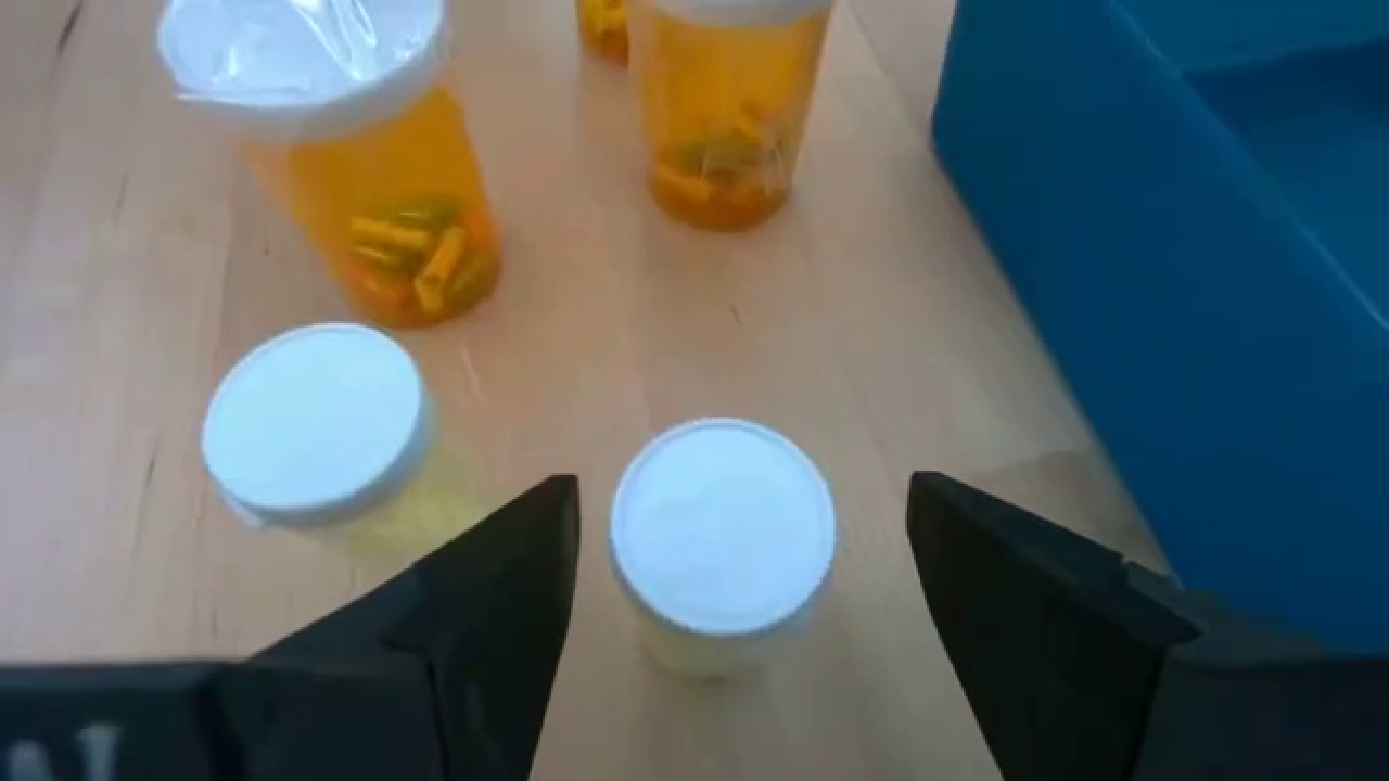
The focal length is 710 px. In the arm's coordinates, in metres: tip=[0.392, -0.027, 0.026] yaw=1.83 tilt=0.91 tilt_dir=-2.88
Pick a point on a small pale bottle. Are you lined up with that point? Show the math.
Small pale bottle: pixel (721, 532)
Where the gripper would land if lowered straight down: (761, 511)
Gap right in the image ≈ -0.007 m
Gap up in the image ≈ -0.013 m
Image right, in the arm's axes = (cos(yaw), sin(yaw)) = (cos(1.83), sin(1.83)) = (-0.256, 0.967)
Image up, in the arm's axes = (-sin(yaw), cos(yaw)) = (-0.967, -0.256)
Move = gap right × image right + gap up × image up = -0.007 × (-0.256, 0.967) + (-0.013) × (-0.967, -0.256) = (0.014, -0.003) m
Target = tip + move = (0.392, -0.027) + (0.014, -0.003) = (0.406, -0.030) m
Distance to move = √(0.014² + (-0.003)²) = 0.014 m
Lined up (within 0.02 m)? 0.014 < 0.02, so yes
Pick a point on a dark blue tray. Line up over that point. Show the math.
Dark blue tray: pixel (1129, 239)
Where the gripper would land if lowered straight down: (761, 511)
Gap right in the image ≈ 0.071 m
Gap up in the image ≈ 0.053 m
Image right, in the arm's axes = (cos(yaw), sin(yaw)) = (cos(1.83), sin(1.83)) = (-0.256, 0.967)
Image up, in the arm's axes = (-sin(yaw), cos(yaw)) = (-0.967, -0.256)
Move = gap right × image right + gap up × image up = 0.071 × (-0.256, 0.967) + 0.053 × (-0.967, -0.256) = (-0.069, 0.055) m
Target = tip + move = (0.392, -0.027) + (-0.069, 0.055) = (0.323, 0.028) m
Distance to move = √((-0.069)² + 0.055²) = 0.088 m
Lined up before moving (within 0.02 m)? 0.088 ≥ 0.02, so no
